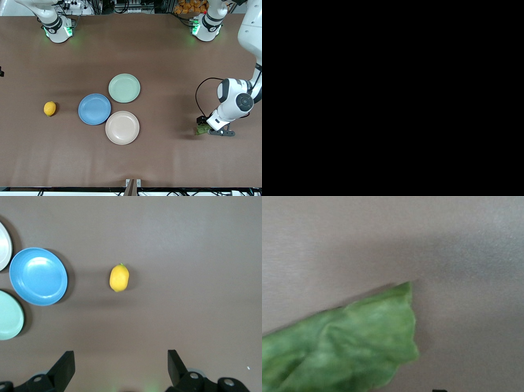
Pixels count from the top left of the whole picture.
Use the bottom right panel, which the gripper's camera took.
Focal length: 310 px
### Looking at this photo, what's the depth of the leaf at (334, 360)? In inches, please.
7.2 in.

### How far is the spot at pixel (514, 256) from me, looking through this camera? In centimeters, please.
19.7 cm.

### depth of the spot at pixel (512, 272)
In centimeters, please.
19.8 cm.

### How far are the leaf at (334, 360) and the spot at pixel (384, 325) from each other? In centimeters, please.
3.8 cm.

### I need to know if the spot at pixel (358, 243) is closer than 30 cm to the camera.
Yes.

